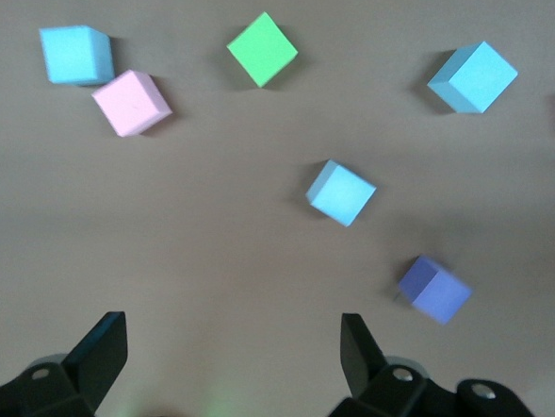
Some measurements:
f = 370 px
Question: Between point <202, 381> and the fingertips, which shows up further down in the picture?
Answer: Point <202, 381>

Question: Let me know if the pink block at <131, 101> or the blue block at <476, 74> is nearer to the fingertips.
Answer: The pink block

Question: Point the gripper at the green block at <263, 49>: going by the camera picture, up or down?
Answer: Up

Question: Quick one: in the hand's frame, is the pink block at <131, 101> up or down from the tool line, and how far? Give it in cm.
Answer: Up: 15.3 cm

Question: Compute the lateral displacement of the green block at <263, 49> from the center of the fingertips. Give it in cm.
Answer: Right: 1.8 cm

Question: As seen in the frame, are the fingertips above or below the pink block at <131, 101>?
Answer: Below

